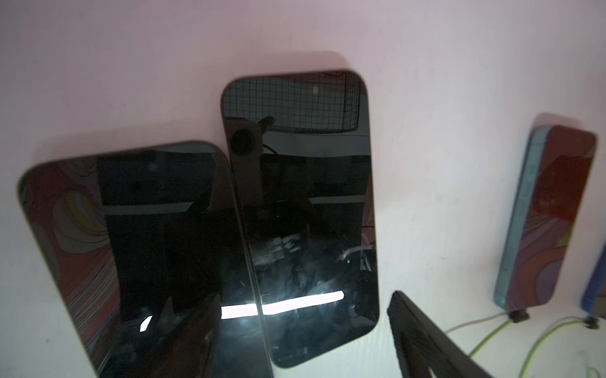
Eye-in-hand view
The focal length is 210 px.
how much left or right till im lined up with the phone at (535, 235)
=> 19.2 centimetres right
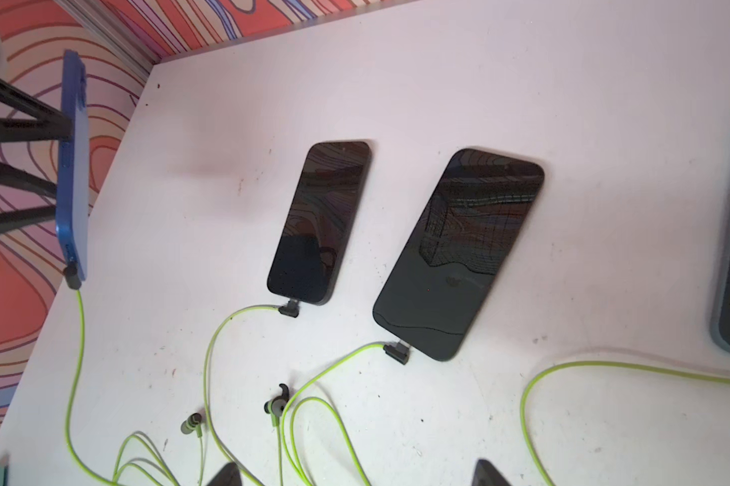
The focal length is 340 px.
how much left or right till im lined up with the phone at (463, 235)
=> 7.7 centimetres right
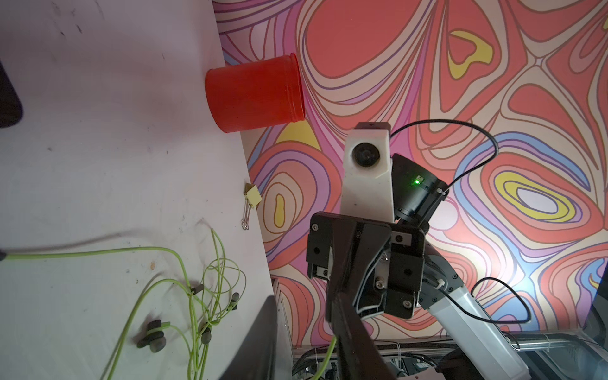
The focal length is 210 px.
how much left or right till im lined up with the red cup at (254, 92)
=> 8.3 centimetres left
